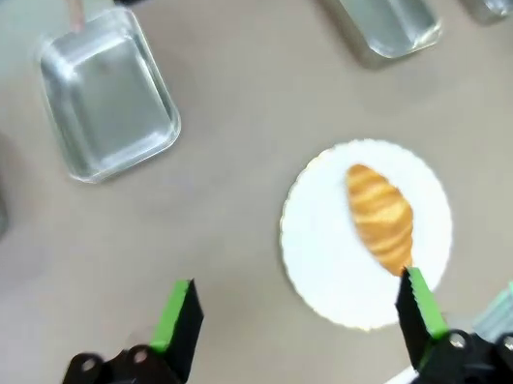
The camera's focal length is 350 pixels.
Query: The bread located at x=379, y=217 to the container located at x=107, y=98, how far (centimetres)? Roughly is fine.
Result: 34 centimetres
Query: camera to the container distance pls
Answer in centimetres. Roughly is fine.
Result: 38 centimetres
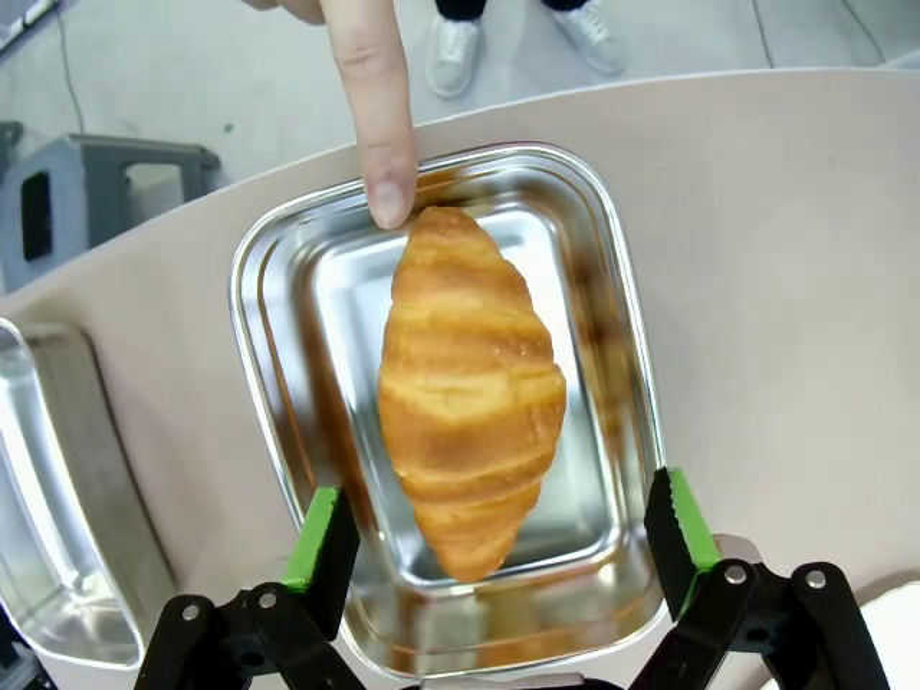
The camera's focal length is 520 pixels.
Query: The bread located at x=470, y=390 to the container located at x=266, y=361, how far (centimetres)? Roughly is fine.
Result: 7 centimetres
Query: camera to the bread distance pls
Answer in centimetres. Roughly is fine.
Result: 17 centimetres
